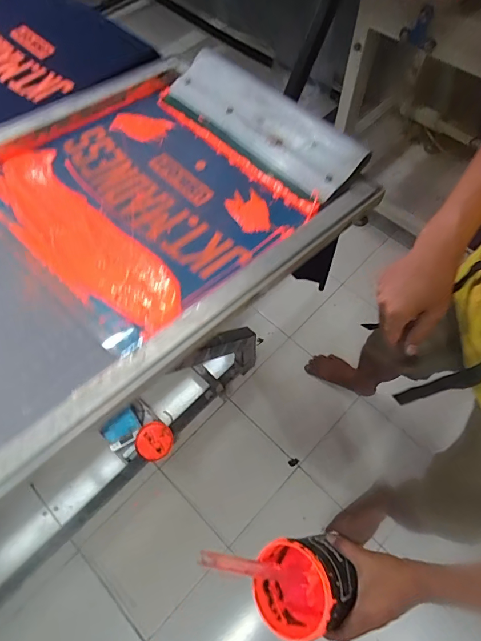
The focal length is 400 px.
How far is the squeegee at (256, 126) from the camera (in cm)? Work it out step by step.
Edges: (180, 76), (348, 182)
Actual span ≈ 30.8 cm
Span in the image = √((348 - 180)² + (182 - 76)²) = 199 px
Distance from the camera = focal length × actual span / span in the image = 400 × 30.8 / 199 = 61.9 cm
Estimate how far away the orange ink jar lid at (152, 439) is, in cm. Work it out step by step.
Edges: (154, 420), (154, 462)
Actual span ≈ 12.3 cm
Span in the image = 462 - 420 = 42 px
Distance from the camera = focal length × actual span / span in the image = 400 × 12.3 / 42 = 117.1 cm
